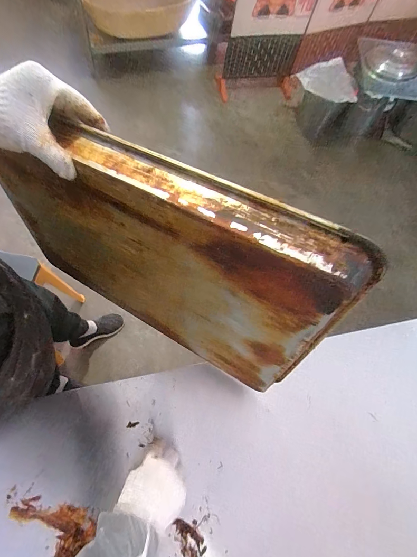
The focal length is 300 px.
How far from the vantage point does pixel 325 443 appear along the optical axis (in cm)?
61.3

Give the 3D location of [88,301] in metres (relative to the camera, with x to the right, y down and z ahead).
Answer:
(-0.642, 0.124, 1.528)

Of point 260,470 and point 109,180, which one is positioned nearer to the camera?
point 109,180

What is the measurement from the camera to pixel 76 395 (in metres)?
0.592

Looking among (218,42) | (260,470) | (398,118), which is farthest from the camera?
(218,42)

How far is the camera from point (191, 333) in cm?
52.9

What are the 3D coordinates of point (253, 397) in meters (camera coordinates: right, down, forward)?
(0.089, 0.247, 0.628)

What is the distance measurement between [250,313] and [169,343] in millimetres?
1153

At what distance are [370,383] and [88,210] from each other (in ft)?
2.168

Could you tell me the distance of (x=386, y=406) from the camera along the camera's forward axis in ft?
2.209

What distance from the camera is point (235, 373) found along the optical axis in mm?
551

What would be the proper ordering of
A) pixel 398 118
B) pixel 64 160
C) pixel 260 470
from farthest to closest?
pixel 398 118 → pixel 260 470 → pixel 64 160

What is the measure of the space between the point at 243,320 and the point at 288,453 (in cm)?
36.2

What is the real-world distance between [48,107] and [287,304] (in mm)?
345

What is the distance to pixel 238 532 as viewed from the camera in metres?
0.537

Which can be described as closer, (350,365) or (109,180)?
(109,180)

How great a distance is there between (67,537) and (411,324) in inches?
33.02

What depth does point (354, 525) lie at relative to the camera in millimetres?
567

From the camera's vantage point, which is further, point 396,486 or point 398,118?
point 398,118

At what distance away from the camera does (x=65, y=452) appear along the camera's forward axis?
0.548 meters

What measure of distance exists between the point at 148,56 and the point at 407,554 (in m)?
2.736

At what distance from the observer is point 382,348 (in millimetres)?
713

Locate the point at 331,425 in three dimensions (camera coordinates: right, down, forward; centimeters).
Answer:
(24.4, 29.7, 62.9)
